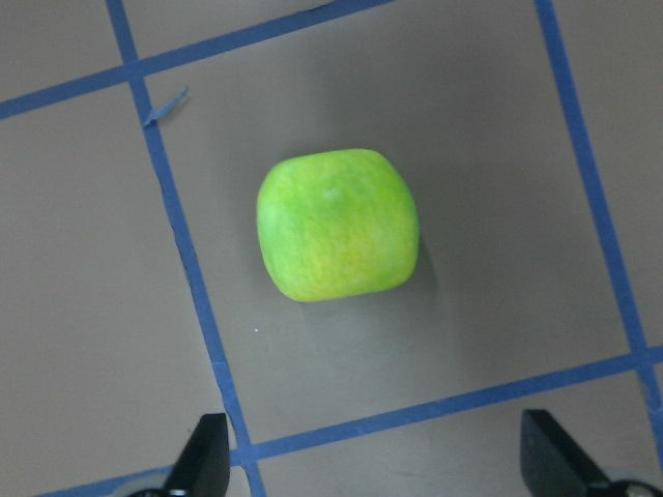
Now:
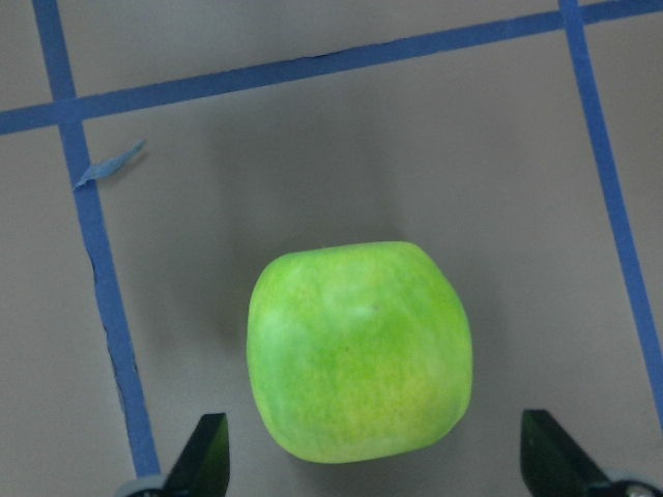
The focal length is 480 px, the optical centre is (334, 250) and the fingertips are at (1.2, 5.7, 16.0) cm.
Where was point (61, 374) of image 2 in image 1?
[145, 259]
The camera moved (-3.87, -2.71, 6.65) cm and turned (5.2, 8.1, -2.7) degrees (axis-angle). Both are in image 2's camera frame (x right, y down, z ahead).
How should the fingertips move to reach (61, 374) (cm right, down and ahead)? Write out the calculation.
Match in image 1: (145, 259)
Lens distortion: small
Without the rotation = (145, 259) rotated by (-5.2, -8.1, 2.7) degrees = (59, 294)
Shift in y = 294 - 374 = -80 px
Pixels from centre = 294 - 250 = 44 px
Depth = (focal length × move down - pixels from centre × move ahead) / shift = (480 × (-2.71) - 44 × 6.65) / (-80) = (-1300.8 - 292.6) / (-80) = -1593.4 / (-80) = 19.9 cm
Right of the camera = (x - centre x) × depth / focal length = (61 - 334) × 19.9 / 480 = -11.3 cm
Down from the camera = (y - centre y) × depth / focal length = (374 - 250) × 19.9 / 480 = 5.1 cm
From the fingertips = (right, down, depth) - fingertips = (-11.3, 5.1, 19.9) - (1.2, 5.7, 16.0) = (-12.5, -0.6, 3.9) cm
If I closed now, would that point be between the fingertips? no
